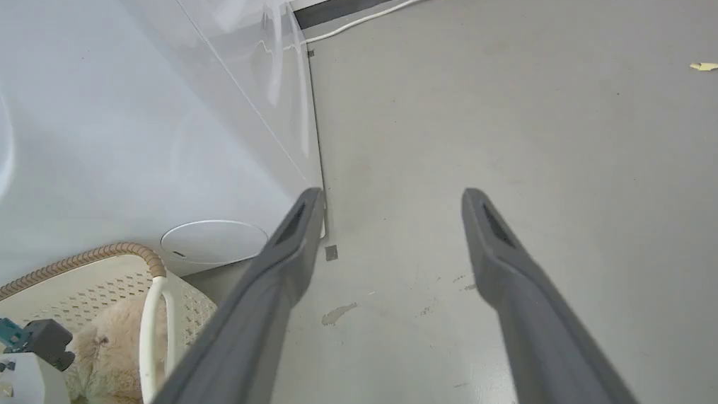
- distance from camera to the spot at pixel (610, 233) (cm): 39
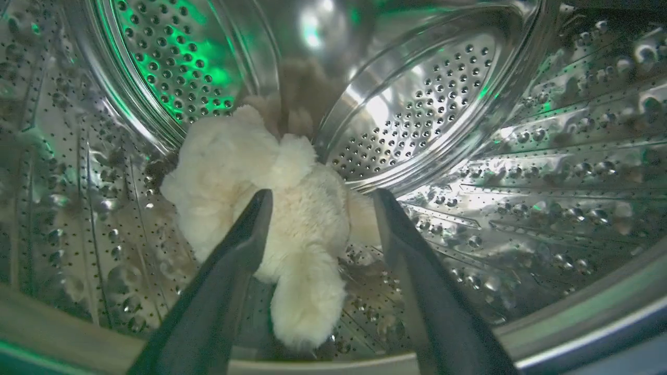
- distance from camera to the spot at pixel (51, 353) (cm): 9
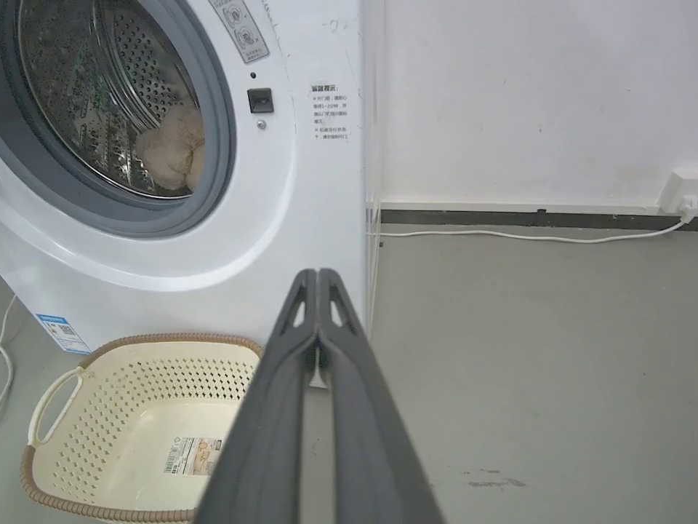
- distance from camera to the spot at pixel (654, 407) (cm): 59
